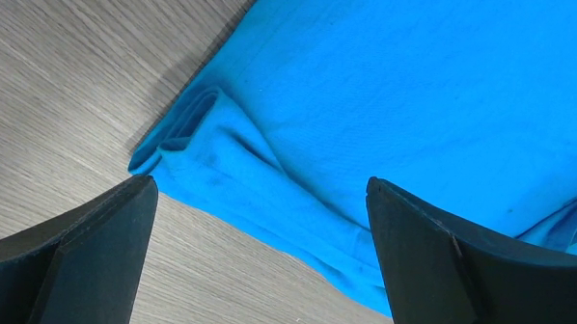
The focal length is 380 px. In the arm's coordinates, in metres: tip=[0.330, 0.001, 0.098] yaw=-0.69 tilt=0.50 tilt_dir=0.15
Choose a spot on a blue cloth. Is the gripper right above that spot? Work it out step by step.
Blue cloth: pixel (406, 57)
Where the gripper would land: (216, 111)
Offset right in the picture ≈ 0.132 m
Offset up in the picture ≈ 0.014 m
Picture right, in the arm's axes = (cos(yaw), sin(yaw)) = (cos(-0.69), sin(-0.69)) = (0.771, -0.637)
Picture up, in the arm's axes = (-sin(yaw), cos(yaw)) = (0.637, 0.771)
Move = offset right × picture right + offset up × picture up = 0.132 × (0.771, -0.637) + 0.014 × (0.637, 0.771) = (0.111, -0.073) m
Target = tip + move = (0.330, 0.001) + (0.111, -0.073) = (0.441, -0.072) m
Length of the move = √(0.111² + (-0.073)²) = 0.133 m
Lined up (within 0.02 m)? 0.133 ≥ 0.02, so no
